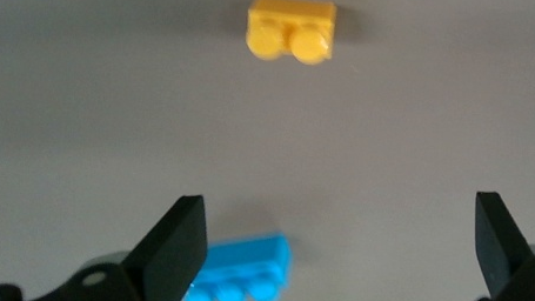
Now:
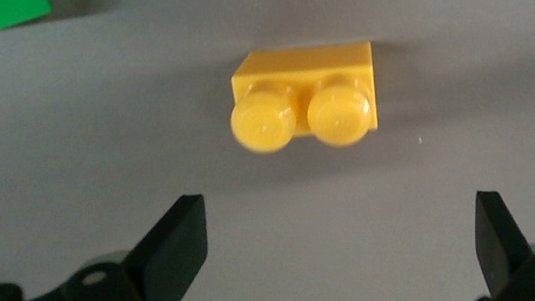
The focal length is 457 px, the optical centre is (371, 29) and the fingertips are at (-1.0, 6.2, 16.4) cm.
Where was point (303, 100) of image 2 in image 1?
[289, 34]
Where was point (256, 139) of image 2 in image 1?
[261, 52]
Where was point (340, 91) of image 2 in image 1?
[311, 32]
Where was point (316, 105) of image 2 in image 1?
[296, 38]
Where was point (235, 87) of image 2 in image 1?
[250, 16]
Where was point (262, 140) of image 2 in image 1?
[264, 53]
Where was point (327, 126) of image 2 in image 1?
[301, 51]
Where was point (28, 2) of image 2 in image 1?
out of view
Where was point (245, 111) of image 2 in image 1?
[255, 33]
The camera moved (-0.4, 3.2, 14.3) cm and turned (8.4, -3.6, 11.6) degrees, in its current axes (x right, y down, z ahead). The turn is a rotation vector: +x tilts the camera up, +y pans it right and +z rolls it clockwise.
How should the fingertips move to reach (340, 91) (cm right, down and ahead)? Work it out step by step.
Match in image 1: (311, 32)
Lens distortion: small
With the camera's turn undone = (311, 32) rotated by (-8.4, 3.6, -11.6) degrees = (348, 108)
Shift in y = 108 − 91 = 17 px
Pixels from centre = 108 − 29 = 79 px
Depth = (focal length × move down − pixels from centre × move ahead) / shift = (457 × 3.2 − 79 × 14.3) / 17 = (1462.4 − 1129.7) / 17 = 332.7 / 17 = 19.6 cm
Right of the camera = (x − centre x) × depth / focal length = (340 − 371) × 19.6 / 457 = -1.3 cm
Down from the camera = (y − centre y) × depth / focal length = (91 − 29) × 19.6 / 457 = 2.7 cm
From the fingertips = (right, down, depth) − fingertips = (-1.3, 2.7, 19.6) − (-1.0, 6.2, 16.4) = (-0.3, -3.5, 3.2) cm
If I closed now, would that point be between the fingertips? no
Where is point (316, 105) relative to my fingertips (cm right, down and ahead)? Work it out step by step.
Match in image 1: (296, 38)
Lens distortion: small
With the camera's turn undone = (296, 38) rotated by (-8.4, 3.6, -11.6) degrees = (334, 117)
Shift in x = 334 − 316 = 18 px
Pixels from centre = 334 − 371 = -37 px
Depth = (focal length × move right − pixels from centre × move ahead) / shift = (457 × (-0.4) − (-37) × 14.3) / 18 = (-182.8 − (-529.1)) / 18 = 346.3 / 18 = 19.2 cm
Right of the camera = (x − centre x) × depth / focal length = (316 − 371) × 19.2 / 457 = -2.3 cm
Down from the camera = (y − centre y) × depth / focal length = (105 − 29) × 19.2 / 457 = 3.2 cm
From the fingertips = (right, down, depth) − fingertips = (-2.3, 3.2, 19.2) − (-1.0, 6.2, 16.4) = (-1.3, -3.0, 2.8) cm
If I closed now, would that point be between the fingertips? no
